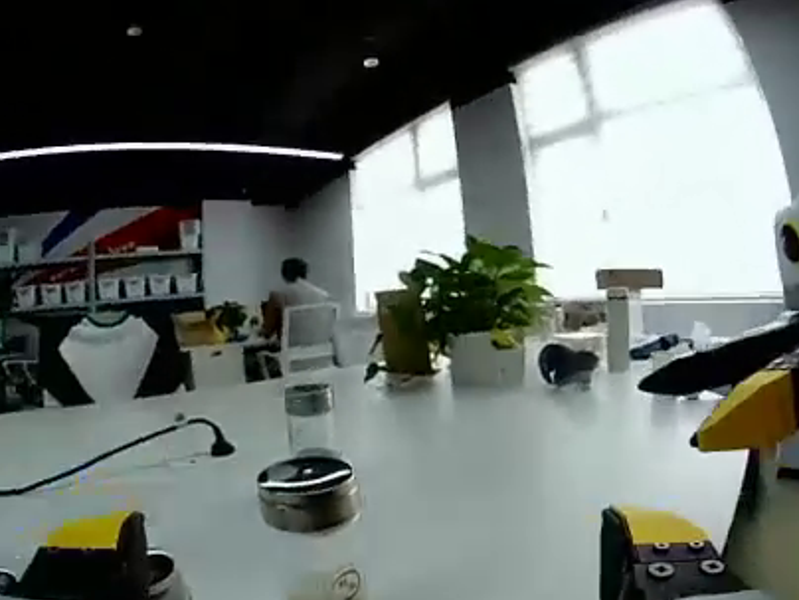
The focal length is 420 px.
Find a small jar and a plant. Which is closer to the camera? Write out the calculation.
Small jar: at (309, 400), depth ~ 42.8 cm
Plant: at (475, 292), depth ~ 95.9 cm
Depths: 42.8 < 95.9
Answer: small jar
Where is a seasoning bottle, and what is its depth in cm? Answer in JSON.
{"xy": [309, 494], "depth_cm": 18.8}
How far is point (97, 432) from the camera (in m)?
0.670
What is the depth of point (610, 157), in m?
2.077
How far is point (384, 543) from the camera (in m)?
0.335
